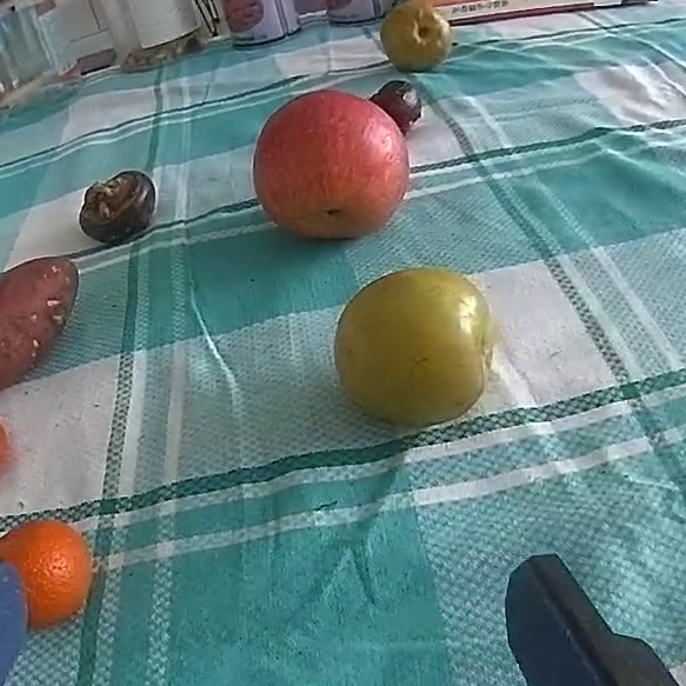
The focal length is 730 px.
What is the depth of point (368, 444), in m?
0.224
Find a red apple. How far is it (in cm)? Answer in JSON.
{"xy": [332, 158], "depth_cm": 27.7}
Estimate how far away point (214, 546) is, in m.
0.209
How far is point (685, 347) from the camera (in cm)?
22.0
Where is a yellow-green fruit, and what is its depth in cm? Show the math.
Pixel: (417, 333)
Endpoints: (413, 268), (413, 426)
Size in the image = 426 − 268 = 158 px
Real size ≈ 4.7 cm
Distance = focal length × real size / size in the image = 730 × 4.7 / 158 = 21.7 cm
